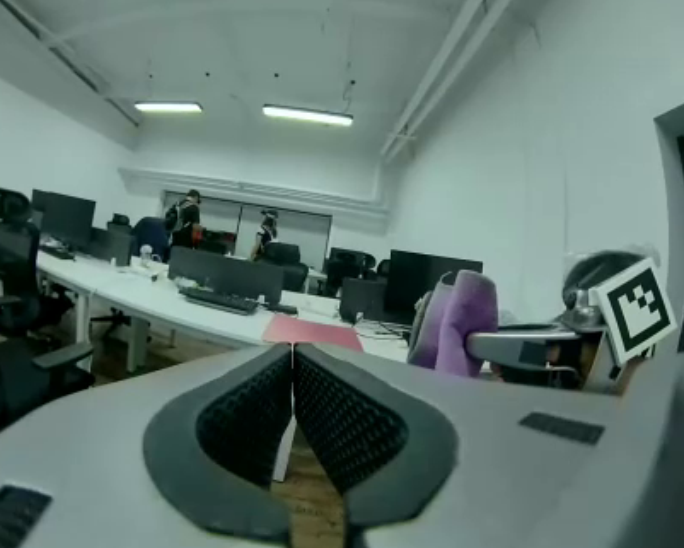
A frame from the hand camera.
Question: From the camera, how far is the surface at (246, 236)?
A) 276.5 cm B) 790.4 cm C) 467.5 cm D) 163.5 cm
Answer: C

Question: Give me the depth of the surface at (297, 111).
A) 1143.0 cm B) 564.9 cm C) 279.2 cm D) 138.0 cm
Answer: C

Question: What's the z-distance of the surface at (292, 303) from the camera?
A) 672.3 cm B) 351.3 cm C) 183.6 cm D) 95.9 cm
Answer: C

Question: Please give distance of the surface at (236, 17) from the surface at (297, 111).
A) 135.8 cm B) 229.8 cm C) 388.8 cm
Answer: A

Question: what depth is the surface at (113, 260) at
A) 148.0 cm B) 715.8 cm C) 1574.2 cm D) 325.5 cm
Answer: A

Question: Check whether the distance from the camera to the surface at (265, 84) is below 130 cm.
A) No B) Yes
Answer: A

